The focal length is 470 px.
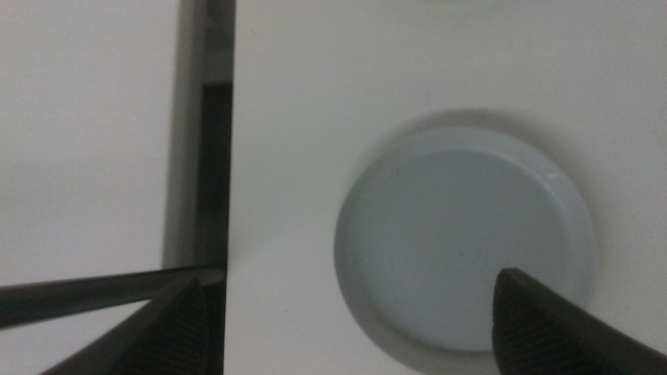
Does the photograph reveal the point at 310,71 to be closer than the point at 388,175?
No

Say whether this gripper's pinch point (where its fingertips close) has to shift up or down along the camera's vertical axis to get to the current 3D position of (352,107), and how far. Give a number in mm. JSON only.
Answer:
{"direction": "up", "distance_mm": 95}

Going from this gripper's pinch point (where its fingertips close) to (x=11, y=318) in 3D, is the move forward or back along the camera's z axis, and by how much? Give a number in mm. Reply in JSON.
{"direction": "forward", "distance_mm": 88}

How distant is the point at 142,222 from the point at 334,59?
0.698 feet

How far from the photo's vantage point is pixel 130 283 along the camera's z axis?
28.6 cm

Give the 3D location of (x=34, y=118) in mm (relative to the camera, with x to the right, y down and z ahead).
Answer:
(-281, -67, 439)

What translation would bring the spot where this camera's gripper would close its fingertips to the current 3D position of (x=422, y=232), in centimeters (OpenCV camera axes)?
(6.0, 0.4, 23.7)

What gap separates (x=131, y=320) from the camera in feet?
0.307

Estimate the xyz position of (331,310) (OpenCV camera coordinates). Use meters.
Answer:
(-0.005, 0.093, 0.364)

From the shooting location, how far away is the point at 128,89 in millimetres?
423

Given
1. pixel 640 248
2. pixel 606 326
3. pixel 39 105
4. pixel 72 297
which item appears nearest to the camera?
pixel 606 326

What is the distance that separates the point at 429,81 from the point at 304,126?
0.106 metres

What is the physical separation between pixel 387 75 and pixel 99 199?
27.0 cm

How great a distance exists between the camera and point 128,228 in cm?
40.5

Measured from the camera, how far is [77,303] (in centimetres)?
24.5

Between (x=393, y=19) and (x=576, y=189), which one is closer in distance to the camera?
(x=576, y=189)

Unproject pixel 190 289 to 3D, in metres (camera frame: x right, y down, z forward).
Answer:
(-0.034, 0.023, 0.108)

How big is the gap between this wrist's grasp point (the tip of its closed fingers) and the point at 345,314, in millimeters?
252

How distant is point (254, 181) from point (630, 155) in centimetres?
28.3

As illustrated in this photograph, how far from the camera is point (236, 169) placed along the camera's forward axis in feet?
1.301

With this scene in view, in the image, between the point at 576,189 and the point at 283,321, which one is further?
the point at 283,321

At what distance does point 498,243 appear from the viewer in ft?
1.128

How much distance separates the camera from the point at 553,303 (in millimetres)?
96

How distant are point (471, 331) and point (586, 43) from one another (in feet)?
0.756

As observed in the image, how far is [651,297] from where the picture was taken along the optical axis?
32.4 centimetres

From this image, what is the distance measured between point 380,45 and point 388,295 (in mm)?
199

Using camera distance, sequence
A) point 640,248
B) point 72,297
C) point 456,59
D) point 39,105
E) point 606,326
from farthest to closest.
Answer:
point 39,105, point 456,59, point 640,248, point 72,297, point 606,326
